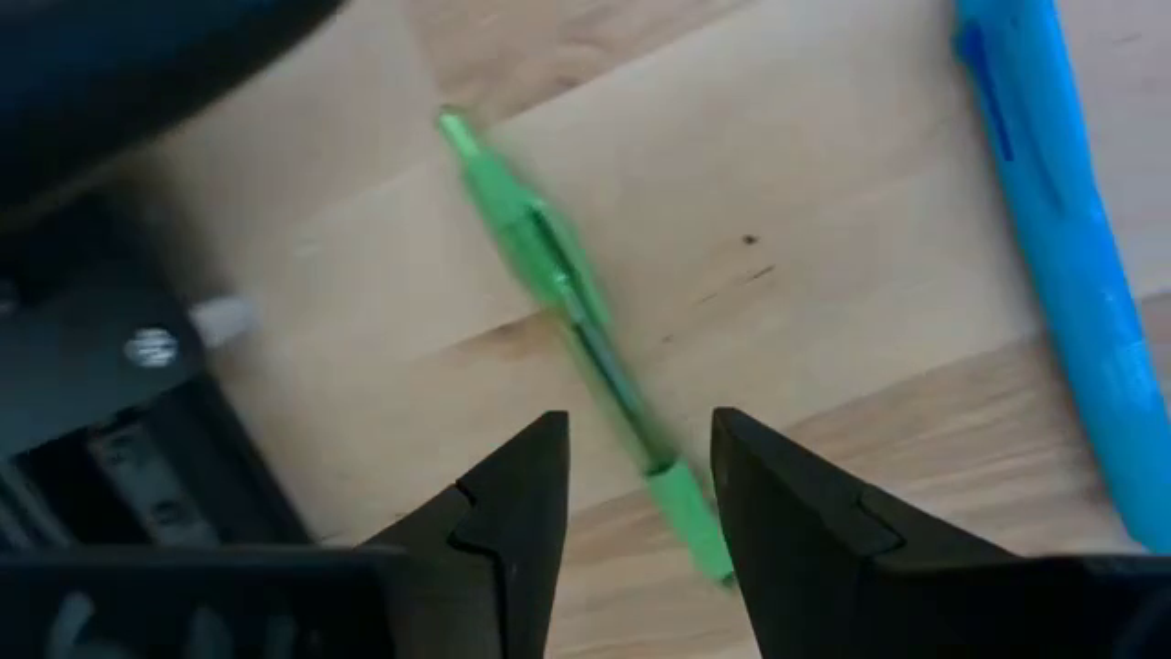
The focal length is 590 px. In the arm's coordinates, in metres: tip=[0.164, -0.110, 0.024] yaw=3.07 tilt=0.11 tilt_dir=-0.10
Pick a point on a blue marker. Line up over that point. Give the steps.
Blue marker: pixel (1060, 257)
Going straight down, the gripper lands at: (648, 356)
Gap right in the image: about 0.082 m
Gap up in the image: about 0.030 m
Image right, in the arm's axes = (cos(yaw), sin(yaw)) = (cos(3.07), sin(3.07)) = (-0.997, 0.072)
Image up, in the arm's axes = (-sin(yaw), cos(yaw)) = (-0.072, -0.997)
Move = gap right * image right + gap up * image up = 0.082 * (-0.997, 0.072) + 0.030 * (-0.072, -0.997) = (-0.084, -0.024) m
New position = tip + move = (0.164, -0.110) + (-0.084, -0.024) = (0.080, -0.134) m
Distance to move = sqrt((-0.084)^2 + (-0.024)^2) = 0.087 m
Lined up already (within 0.02 m)? 0.087 >= 0.02, so no
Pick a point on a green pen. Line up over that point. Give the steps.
Green pen: pixel (547, 275)
Going straight down, the gripper lands at: (648, 356)
Gap right in the image: about -0.025 m
Gap up in the image: about 0.020 m
Image right, in the arm's axes = (cos(yaw), sin(yaw)) = (cos(3.07), sin(3.07)) = (-0.997, 0.072)
Image up, in the arm's axes = (-sin(yaw), cos(yaw)) = (-0.072, -0.997)
Move = gap right * image right + gap up * image up = -0.025 * (-0.997, 0.072) + 0.020 * (-0.072, -0.997) = (0.023, -0.022) m
New position = tip + move = (0.164, -0.110) + (0.023, -0.022) = (0.187, -0.132) m
Distance to move = sqrt(0.023^2 + (-0.022)^2) = 0.032 m
Lined up already (within 0.02 m)? 0.032 >= 0.02, so no
